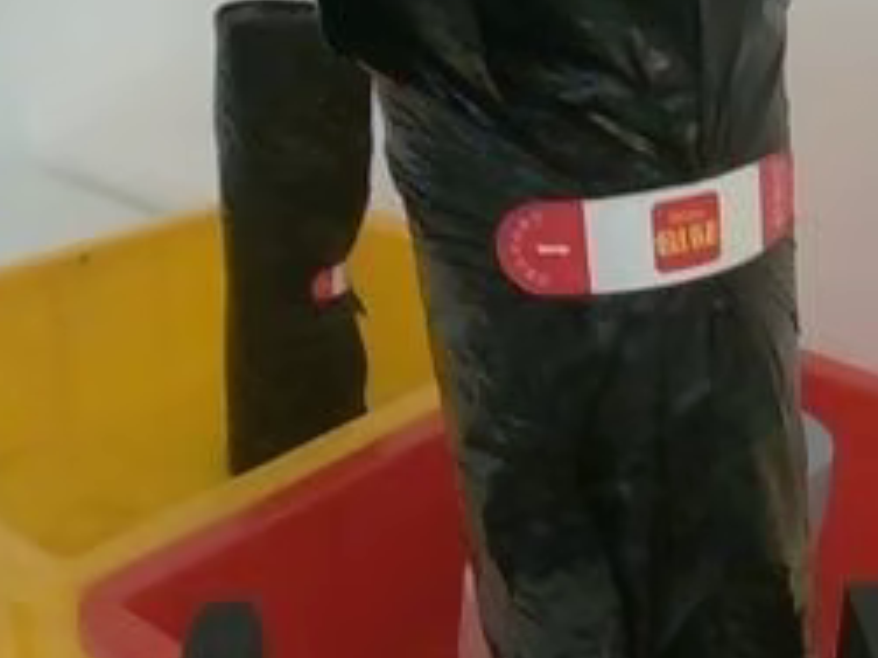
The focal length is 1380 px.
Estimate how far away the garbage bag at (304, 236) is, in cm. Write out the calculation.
Physical span ~ 4.3 cm
Edges: (225, 236), (358, 236)
Apparent span = 358 - 225 = 133 px
Depth = focal length * physical span / apparent span = 1380 * 4.3 / 133 = 44.6 cm
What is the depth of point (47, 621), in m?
0.310
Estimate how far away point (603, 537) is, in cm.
15.4
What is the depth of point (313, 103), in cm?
41.7
